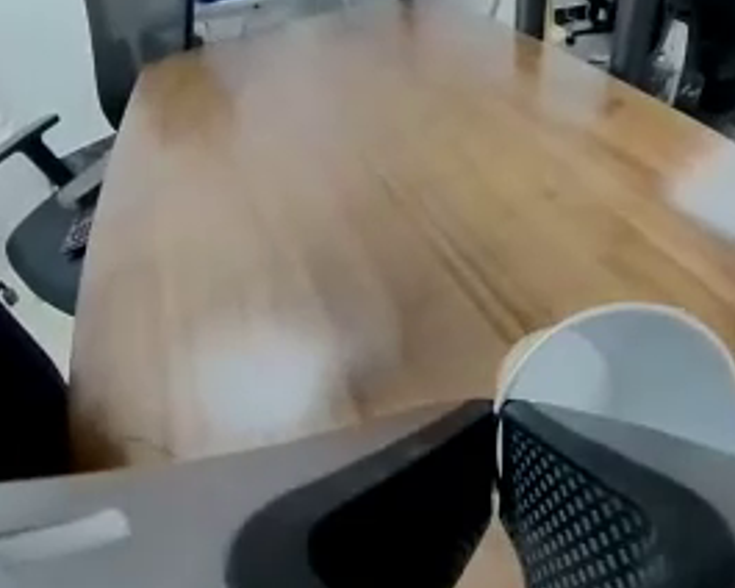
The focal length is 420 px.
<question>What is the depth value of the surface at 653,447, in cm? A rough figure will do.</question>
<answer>7 centimetres</answer>
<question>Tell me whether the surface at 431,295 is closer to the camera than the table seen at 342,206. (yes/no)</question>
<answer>yes</answer>
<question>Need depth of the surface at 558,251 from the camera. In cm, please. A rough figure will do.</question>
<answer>24 centimetres</answer>
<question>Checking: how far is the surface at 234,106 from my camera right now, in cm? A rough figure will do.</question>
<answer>47 centimetres</answer>
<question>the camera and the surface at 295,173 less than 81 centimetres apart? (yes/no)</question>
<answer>yes</answer>
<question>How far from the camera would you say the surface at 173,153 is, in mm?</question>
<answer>422 millimetres</answer>
